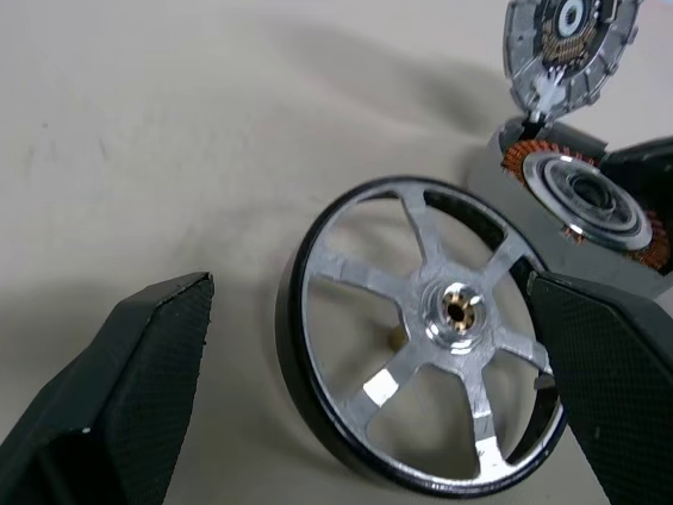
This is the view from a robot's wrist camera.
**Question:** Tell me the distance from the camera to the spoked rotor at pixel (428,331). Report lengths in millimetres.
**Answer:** 118 mm

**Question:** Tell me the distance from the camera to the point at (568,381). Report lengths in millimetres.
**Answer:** 88 mm

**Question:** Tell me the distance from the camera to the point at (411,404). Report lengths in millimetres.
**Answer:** 133 mm

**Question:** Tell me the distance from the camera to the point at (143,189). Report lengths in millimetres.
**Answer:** 149 mm

